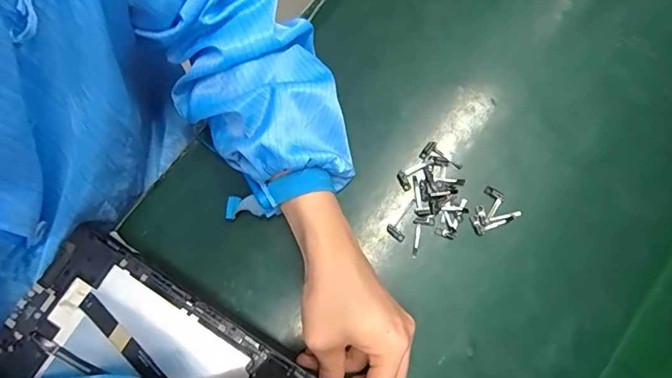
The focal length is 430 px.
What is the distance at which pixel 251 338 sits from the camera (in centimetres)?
33.5

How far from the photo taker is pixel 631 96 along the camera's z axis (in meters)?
0.389

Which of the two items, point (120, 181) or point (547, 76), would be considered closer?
point (120, 181)

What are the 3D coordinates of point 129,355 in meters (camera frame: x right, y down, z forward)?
(-0.159, 0.128, 0.334)

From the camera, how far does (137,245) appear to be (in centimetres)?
37.6

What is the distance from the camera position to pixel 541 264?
36.0 centimetres

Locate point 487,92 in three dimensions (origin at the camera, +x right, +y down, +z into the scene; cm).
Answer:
(13.9, -8.9, 39.0)

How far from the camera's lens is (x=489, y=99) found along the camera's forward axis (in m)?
0.388

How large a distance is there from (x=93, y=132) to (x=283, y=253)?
17.2 cm

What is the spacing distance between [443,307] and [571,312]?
10.5cm

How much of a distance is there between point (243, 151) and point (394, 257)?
157 millimetres

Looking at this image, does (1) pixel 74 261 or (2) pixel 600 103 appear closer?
(1) pixel 74 261

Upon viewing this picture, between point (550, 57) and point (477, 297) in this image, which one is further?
point (550, 57)

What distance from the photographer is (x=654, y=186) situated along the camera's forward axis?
365mm

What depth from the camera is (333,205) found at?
32.8 centimetres

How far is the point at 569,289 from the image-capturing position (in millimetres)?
355

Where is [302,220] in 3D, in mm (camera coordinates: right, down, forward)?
(-24, 23, 317)

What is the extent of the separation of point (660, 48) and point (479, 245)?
0.267m

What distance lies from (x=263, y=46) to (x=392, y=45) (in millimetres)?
139

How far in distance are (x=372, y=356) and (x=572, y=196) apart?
8.83 inches

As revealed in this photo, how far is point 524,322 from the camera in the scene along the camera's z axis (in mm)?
351
